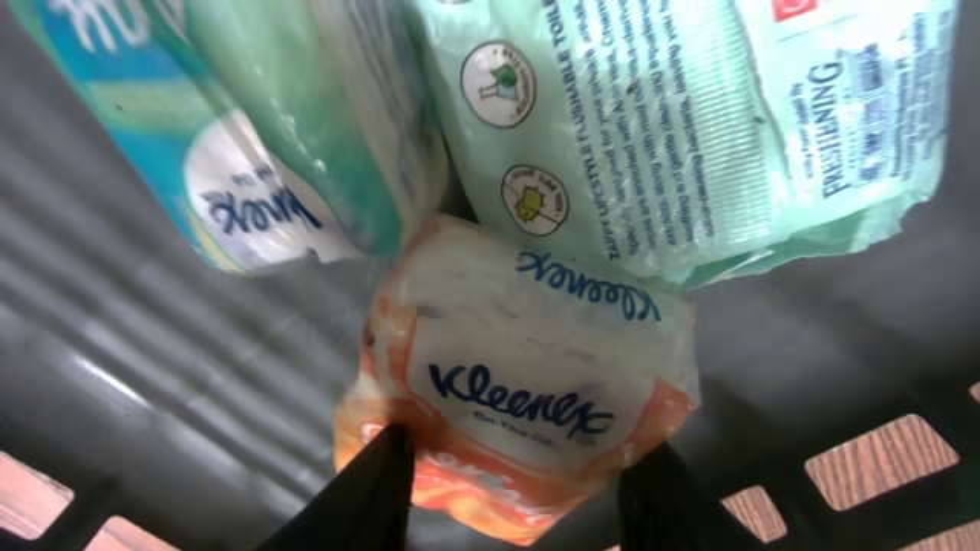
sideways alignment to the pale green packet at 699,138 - Right: 3 cm.
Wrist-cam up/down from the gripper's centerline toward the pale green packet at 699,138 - Up.
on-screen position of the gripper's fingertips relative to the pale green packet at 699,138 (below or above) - Below.
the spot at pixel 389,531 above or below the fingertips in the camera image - Below.
